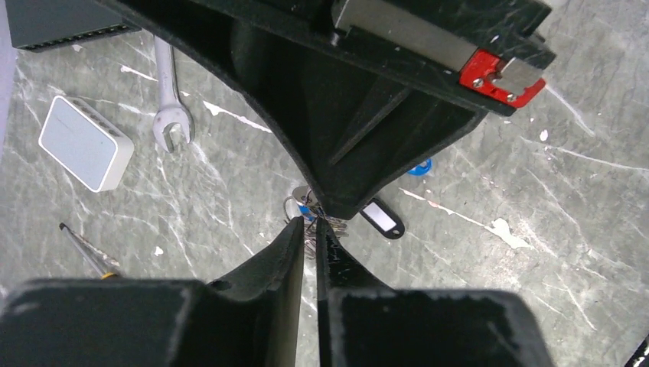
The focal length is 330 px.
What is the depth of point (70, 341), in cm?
3.1
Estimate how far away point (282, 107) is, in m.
0.10
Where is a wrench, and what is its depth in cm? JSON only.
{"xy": [172, 115], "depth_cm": 34.1}
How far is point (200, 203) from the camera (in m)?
0.35
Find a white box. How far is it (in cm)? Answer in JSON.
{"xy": [82, 141], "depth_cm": 36.2}
